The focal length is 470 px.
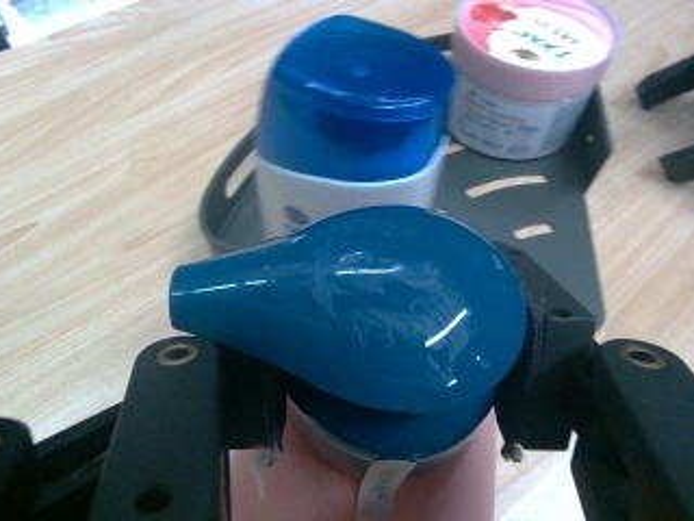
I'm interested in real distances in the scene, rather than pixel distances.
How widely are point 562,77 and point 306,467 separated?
0.845 ft

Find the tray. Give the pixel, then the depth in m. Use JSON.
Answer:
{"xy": [551, 205], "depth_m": 0.300}

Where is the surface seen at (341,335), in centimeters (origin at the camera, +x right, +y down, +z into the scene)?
(-0.1, 1.2, 7.4)

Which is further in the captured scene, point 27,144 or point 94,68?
point 94,68

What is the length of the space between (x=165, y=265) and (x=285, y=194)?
163 millimetres

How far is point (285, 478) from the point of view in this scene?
93 millimetres

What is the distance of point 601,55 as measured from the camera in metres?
0.27

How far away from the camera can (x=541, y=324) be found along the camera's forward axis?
7.8cm

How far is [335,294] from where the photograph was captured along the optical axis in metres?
0.07

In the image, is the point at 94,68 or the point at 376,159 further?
the point at 94,68

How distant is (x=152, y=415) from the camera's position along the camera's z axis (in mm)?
60

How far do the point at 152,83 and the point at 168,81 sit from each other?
1.2 centimetres

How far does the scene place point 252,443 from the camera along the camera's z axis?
83mm

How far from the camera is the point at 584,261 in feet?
0.91

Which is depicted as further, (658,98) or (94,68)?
(94,68)

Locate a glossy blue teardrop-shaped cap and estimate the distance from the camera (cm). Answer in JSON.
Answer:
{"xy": [367, 302], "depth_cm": 7.4}

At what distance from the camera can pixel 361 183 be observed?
0.388 ft

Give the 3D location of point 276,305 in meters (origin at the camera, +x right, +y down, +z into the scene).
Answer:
(-0.011, 0.007, 0.076)

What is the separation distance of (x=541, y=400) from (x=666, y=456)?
2.8cm
